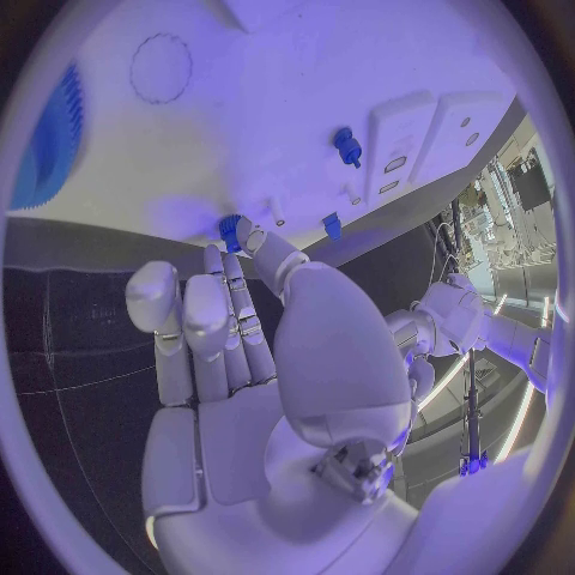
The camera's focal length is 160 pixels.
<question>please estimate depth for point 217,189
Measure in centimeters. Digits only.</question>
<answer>9.9</answer>
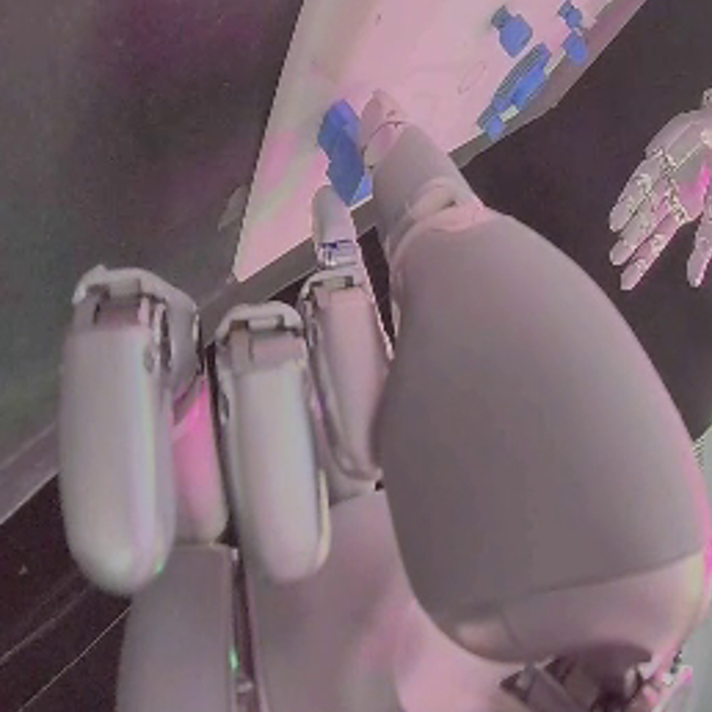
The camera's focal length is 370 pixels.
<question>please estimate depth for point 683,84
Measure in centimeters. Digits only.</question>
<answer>49.0</answer>
